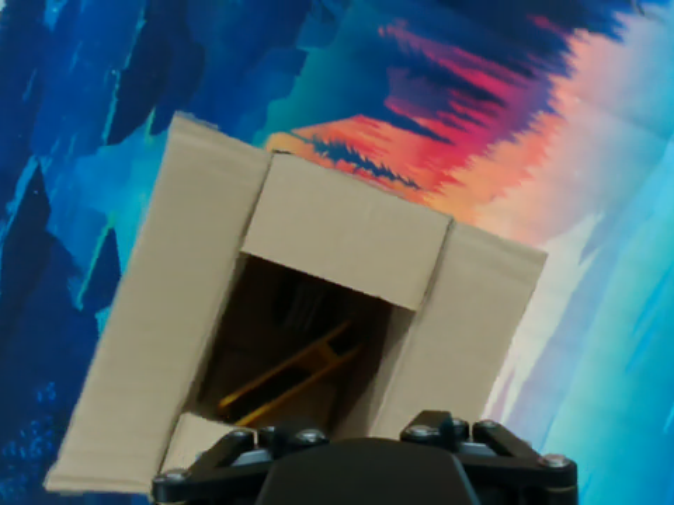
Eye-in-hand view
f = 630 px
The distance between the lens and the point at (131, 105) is 502 mm.
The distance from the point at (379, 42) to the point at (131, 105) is 200 mm.
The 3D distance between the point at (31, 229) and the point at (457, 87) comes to 349 mm.
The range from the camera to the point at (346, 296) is 489 mm.
